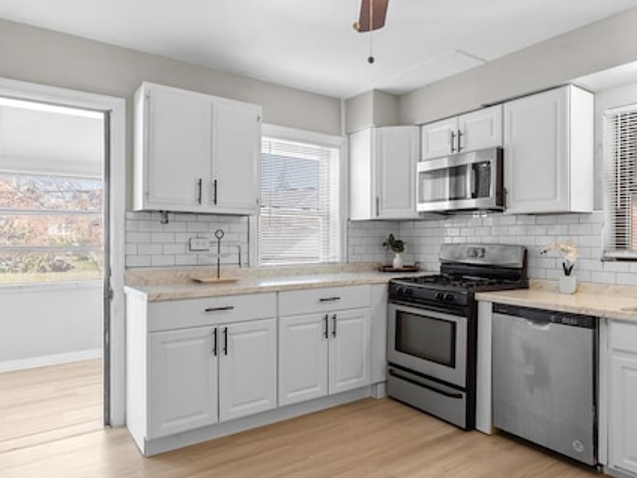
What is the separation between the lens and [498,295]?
2.97 meters

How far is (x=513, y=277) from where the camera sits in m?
3.45

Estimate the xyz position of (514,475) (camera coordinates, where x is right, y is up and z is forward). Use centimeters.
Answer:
(102, -123, 247)

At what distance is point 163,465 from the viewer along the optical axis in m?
2.72

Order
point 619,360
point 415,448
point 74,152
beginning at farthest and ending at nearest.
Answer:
point 74,152
point 415,448
point 619,360

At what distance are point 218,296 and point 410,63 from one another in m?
2.17

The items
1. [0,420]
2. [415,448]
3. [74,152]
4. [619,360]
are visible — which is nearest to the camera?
[619,360]

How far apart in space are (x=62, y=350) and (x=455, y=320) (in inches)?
151

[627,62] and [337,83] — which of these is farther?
[337,83]

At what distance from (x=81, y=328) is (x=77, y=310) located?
7.2 inches

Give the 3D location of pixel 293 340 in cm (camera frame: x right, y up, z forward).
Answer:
(-16, -68, 329)

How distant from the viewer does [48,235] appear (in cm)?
504

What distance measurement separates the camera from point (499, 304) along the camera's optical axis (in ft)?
9.60

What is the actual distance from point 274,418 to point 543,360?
1.75 metres

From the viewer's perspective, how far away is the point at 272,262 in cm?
410

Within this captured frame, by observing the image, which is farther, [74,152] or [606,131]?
[74,152]

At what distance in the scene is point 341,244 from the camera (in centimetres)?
441

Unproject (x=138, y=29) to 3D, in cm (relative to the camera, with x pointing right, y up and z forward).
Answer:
(-109, 129, 309)

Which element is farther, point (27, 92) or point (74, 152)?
point (74, 152)

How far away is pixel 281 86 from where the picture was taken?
408 centimetres

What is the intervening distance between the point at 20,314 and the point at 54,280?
435 millimetres

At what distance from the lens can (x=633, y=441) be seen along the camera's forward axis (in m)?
2.27

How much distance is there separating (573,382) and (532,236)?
124 centimetres
